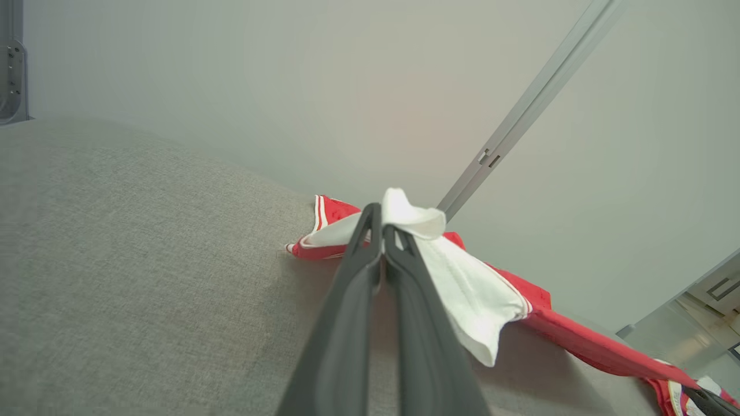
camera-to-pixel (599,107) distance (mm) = 595
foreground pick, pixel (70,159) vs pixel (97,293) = pixel (97,293)
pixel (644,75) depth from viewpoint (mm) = 560
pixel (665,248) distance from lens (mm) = 814
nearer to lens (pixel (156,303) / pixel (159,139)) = pixel (156,303)
